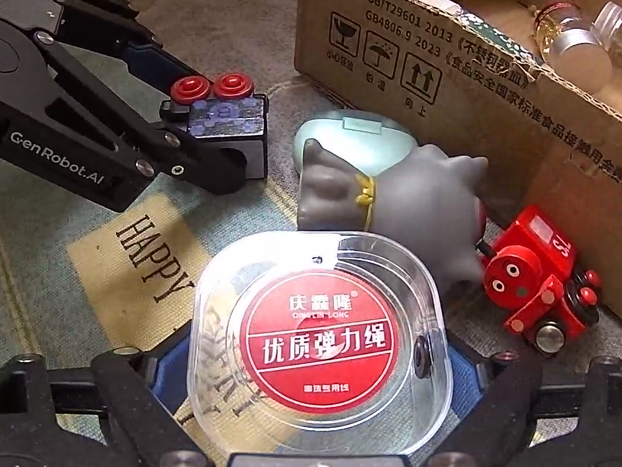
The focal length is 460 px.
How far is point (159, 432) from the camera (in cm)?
6.4
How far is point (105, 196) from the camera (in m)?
0.14
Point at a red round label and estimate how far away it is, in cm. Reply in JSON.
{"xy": [318, 337], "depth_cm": 11.3}
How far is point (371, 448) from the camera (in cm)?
10.2
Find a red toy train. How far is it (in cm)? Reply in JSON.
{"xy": [533, 276], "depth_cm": 14.4}
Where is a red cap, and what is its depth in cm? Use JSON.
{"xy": [192, 88], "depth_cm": 20.1}
